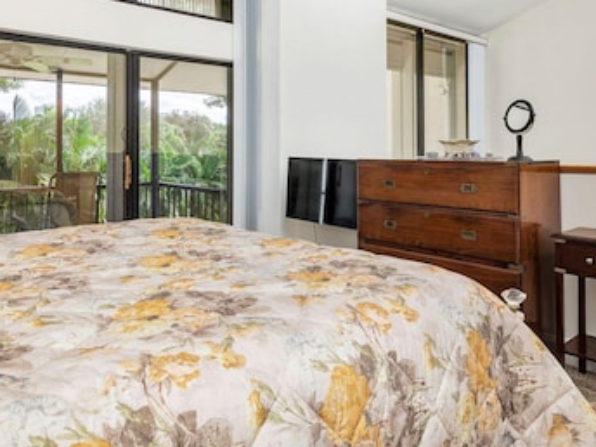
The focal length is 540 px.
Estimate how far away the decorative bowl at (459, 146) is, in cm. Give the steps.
Edges: (440, 143), (478, 143)
Physical size: about 22.1 cm
Size in pixels = 478 - 440 = 38 px
Distance from the camera = focal length * physical size / size in pixels = 540 * 22.1 / 38 = 314.1 cm
